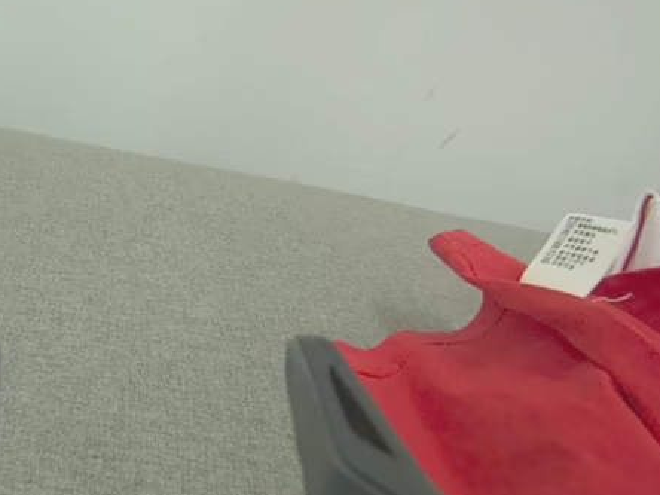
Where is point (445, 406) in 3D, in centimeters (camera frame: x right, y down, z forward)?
(3.5, 5.0, 24.5)

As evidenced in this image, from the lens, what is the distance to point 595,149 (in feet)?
2.292

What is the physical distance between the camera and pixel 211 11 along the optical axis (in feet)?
1.813

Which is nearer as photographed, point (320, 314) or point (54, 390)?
point (54, 390)

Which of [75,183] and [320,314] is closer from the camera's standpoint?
[320,314]

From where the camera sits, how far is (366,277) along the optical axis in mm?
358

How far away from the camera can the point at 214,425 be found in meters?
0.234

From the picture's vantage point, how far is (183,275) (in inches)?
11.87

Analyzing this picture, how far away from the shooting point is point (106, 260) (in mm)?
292

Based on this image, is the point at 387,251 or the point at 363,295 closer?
the point at 363,295

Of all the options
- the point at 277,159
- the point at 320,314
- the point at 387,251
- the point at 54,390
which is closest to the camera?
the point at 54,390

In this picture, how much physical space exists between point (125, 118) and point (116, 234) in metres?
0.287

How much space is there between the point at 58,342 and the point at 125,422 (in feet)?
0.137

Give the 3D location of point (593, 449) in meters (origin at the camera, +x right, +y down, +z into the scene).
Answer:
(0.069, 0.055, 0.217)

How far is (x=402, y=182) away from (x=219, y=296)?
1.285 feet

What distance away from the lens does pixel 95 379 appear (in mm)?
231

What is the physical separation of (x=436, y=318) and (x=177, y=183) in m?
0.151

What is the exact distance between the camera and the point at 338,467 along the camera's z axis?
82mm

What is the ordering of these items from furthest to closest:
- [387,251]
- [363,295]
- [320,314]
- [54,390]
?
[387,251]
[363,295]
[320,314]
[54,390]

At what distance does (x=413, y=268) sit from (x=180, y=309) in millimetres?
144

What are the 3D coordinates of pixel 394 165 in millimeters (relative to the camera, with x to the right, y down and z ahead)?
(51, -70, 659)

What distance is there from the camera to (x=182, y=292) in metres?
0.291

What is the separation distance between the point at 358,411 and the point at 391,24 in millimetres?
542
